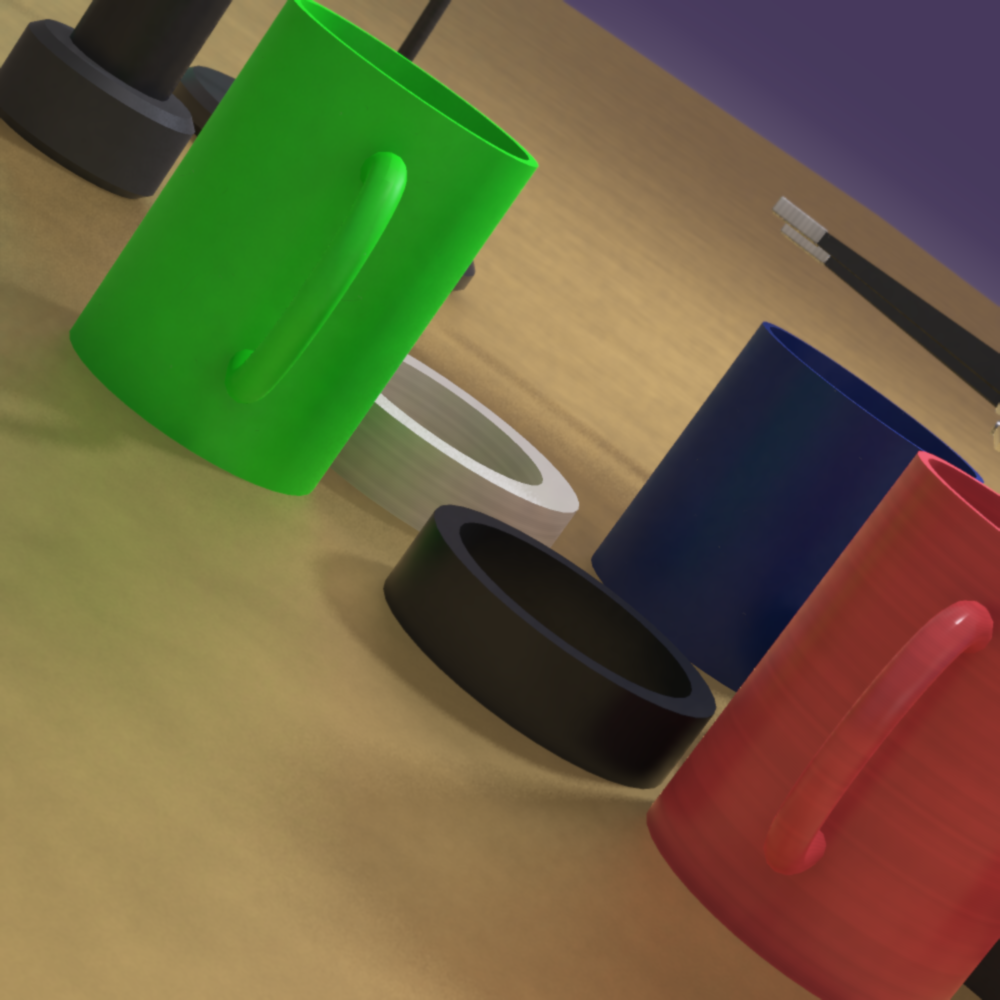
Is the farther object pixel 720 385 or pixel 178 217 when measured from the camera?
pixel 720 385

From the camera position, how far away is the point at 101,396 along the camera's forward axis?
2.117 ft

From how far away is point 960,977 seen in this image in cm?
59.8

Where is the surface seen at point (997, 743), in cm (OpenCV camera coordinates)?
(11.4, 5.6, 56.6)

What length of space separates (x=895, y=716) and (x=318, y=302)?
17.6 cm

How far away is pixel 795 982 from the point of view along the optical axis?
581mm

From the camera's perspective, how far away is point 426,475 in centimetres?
72.3

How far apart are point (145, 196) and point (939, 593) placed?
41.0cm

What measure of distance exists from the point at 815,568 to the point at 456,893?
31.8 cm

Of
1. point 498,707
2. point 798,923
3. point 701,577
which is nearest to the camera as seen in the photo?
point 798,923

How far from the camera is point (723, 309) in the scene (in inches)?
73.66

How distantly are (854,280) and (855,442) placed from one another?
304 millimetres

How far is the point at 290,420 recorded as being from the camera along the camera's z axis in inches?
25.87

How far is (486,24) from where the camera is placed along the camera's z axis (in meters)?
3.18

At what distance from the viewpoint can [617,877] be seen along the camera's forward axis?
56.7 centimetres

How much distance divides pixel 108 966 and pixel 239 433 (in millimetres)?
287

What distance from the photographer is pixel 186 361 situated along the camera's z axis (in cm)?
64.7

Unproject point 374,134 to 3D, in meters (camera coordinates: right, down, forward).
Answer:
(-0.032, -0.094, 0.632)

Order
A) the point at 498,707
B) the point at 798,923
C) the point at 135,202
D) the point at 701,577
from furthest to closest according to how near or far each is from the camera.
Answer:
the point at 135,202 > the point at 701,577 > the point at 498,707 > the point at 798,923

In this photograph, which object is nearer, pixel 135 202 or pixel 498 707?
pixel 498 707

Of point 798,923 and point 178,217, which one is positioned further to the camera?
point 178,217

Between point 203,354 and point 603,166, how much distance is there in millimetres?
1736

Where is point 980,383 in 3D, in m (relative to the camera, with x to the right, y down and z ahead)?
(0.207, -0.050, 1.061)
